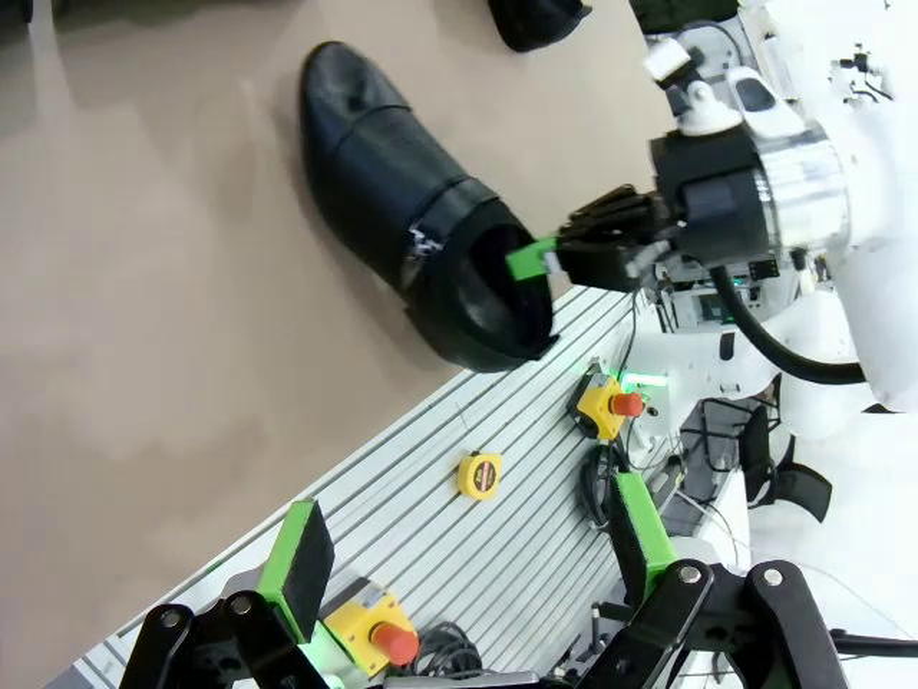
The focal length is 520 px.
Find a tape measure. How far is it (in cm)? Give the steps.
Pixel: (478, 474)
Edge pixels: (479, 452), (479, 500)
Size in pixels = 500 - 452 = 48 px
Real size: about 6.1 cm
Depth = focal length * real size / size in pixels = 520 * 6.1 / 48 = 66.1 cm
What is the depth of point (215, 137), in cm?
31.4
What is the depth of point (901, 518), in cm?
202.0
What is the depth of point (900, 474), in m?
2.159
